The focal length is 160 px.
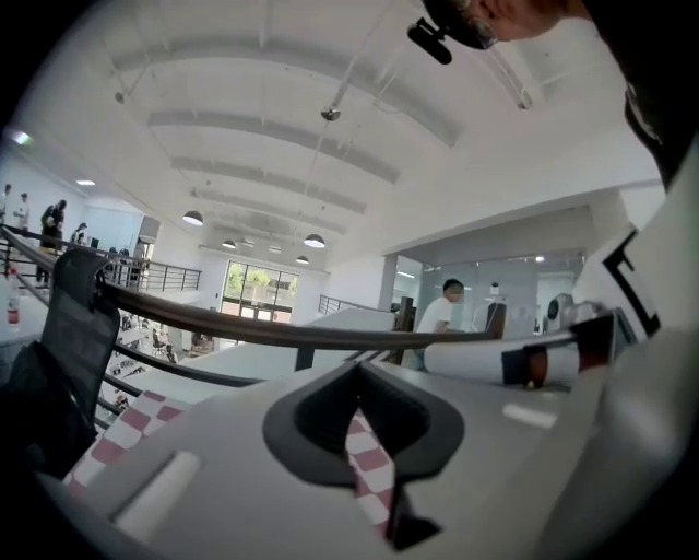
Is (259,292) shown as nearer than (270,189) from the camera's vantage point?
No

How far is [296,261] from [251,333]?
5416 mm

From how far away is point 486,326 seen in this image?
1.290 meters

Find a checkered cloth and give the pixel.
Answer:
(115, 444)

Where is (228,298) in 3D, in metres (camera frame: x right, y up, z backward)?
(-4.143, -0.608, -4.765)

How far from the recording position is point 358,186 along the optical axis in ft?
11.479

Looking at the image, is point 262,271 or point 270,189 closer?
point 270,189

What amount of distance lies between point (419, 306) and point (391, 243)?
204.9 centimetres

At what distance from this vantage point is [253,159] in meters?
2.794

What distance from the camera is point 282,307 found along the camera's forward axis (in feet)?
17.111

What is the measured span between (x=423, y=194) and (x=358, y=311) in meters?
2.099

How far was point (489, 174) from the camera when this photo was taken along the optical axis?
1.308 meters

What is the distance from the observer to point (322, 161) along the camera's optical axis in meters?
2.832

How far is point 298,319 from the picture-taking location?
5.223m

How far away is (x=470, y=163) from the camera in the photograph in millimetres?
1548

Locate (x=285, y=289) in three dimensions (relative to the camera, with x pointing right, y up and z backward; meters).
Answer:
(-2.240, -0.314, -5.301)

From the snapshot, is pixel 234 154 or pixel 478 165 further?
pixel 234 154

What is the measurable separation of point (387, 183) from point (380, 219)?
810 mm
